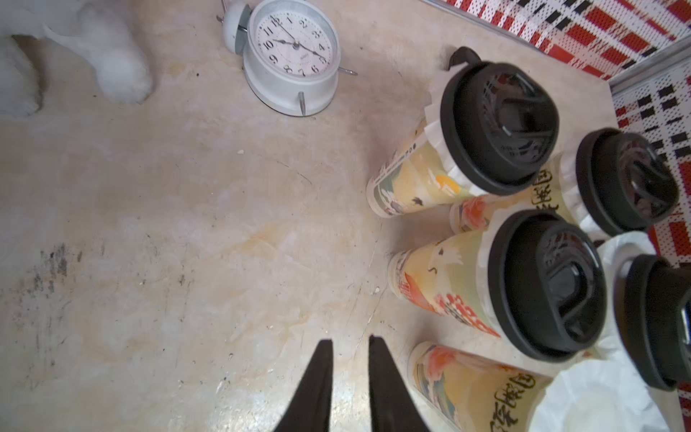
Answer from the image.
Input: From the viewpoint of someone standing in front of the camera but facing away from the lens, on which side, right or left, does the white alarm clock sit relative to the black lid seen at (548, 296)?
Output: Left.
Input: Suppose a hand passes sideways just in front of the lens, blocking the black lid earlier than the white alarm clock. From which side, left or right, did it enter?
Output: Right.
Input: First claim: the white alarm clock is nearer the camera than the black lid. Second claim: the black lid is nearer the camera than the white alarm clock. Which is false, the second claim or the first claim?
Output: The first claim.
Input: With only the camera's flash as light, would the white alarm clock receive less flash light than the black lid?
Output: Yes.
